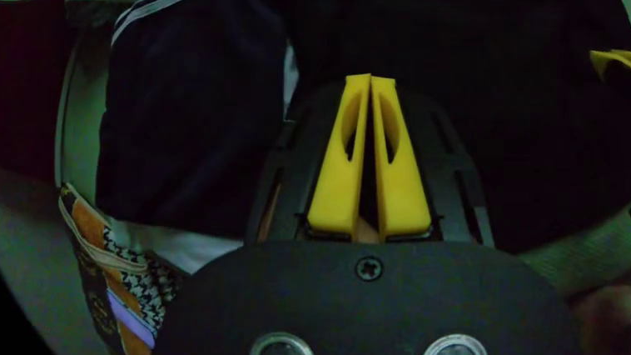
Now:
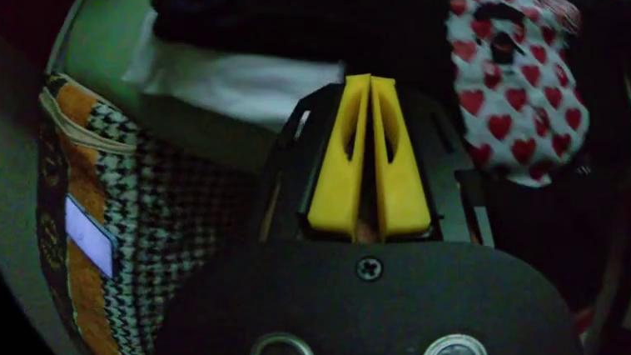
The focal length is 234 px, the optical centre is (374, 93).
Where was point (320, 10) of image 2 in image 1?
[247, 191]
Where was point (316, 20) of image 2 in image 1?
[247, 202]
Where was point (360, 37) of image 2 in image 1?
hidden
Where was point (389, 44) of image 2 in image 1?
hidden
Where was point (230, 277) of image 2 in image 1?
on the gripper
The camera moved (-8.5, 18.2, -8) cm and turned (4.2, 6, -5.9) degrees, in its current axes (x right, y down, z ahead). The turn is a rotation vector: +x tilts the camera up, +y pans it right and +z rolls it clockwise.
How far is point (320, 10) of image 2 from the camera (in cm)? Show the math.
Match in image 1: (247, 191)
Lens distortion: too large to triangulate
Estimated depth ≈ 24.6 cm
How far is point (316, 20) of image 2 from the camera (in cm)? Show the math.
Match in image 1: (247, 202)
Lens distortion: too large to triangulate
Estimated depth ≈ 24.6 cm
